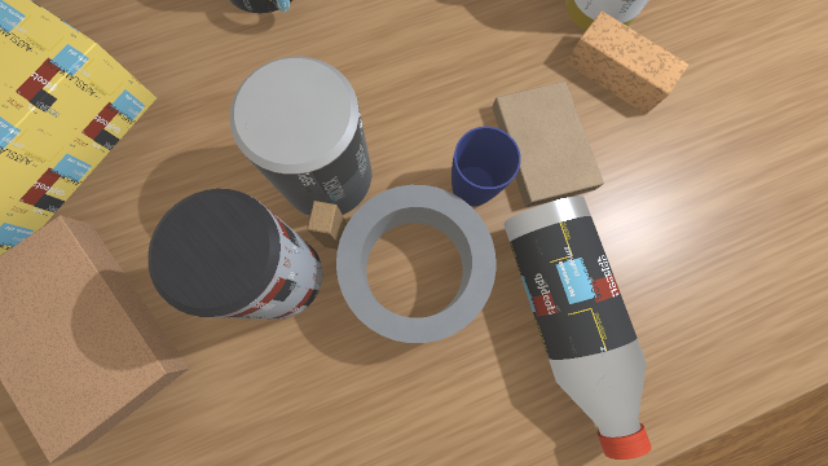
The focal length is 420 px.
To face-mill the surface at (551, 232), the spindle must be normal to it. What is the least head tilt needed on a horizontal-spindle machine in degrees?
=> ~70 deg
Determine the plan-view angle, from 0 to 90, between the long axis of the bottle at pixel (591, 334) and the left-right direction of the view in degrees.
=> ~74 deg
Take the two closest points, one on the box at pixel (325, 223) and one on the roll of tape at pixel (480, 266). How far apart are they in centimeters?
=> ~0.4 centimetres
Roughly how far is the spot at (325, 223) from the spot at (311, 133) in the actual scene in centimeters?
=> ~6.1 centimetres
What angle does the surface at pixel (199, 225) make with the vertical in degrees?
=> ~90 deg
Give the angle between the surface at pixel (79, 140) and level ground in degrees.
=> ~90 deg
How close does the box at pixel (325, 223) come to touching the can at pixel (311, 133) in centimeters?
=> ~0.3 centimetres
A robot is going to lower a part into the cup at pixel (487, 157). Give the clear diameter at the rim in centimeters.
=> ~4.3 centimetres
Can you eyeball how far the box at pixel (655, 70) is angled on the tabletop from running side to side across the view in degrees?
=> ~36 deg
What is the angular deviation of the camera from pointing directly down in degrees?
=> ~12 deg
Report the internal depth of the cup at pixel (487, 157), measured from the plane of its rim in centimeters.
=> ~5.9 centimetres
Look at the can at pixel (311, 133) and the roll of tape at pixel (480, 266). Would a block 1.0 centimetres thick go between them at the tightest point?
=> Yep
